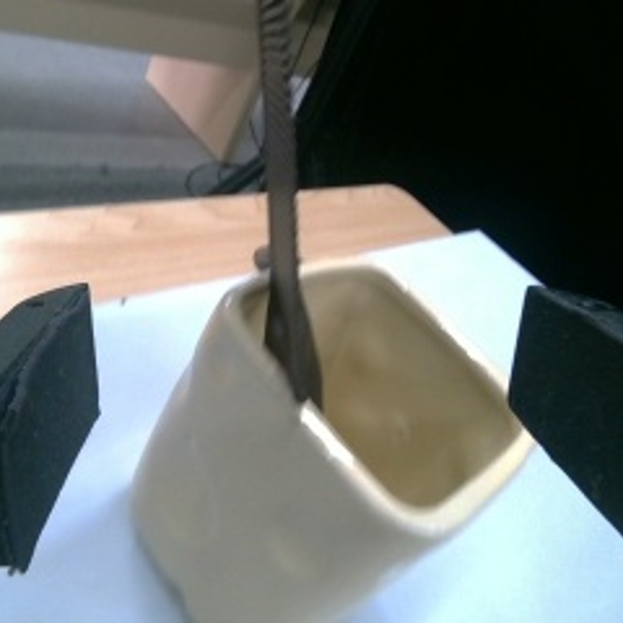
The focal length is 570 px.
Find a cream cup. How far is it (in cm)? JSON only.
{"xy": [320, 478], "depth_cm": 13.2}
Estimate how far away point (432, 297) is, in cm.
43.6
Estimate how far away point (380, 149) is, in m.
1.421
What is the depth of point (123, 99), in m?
1.918
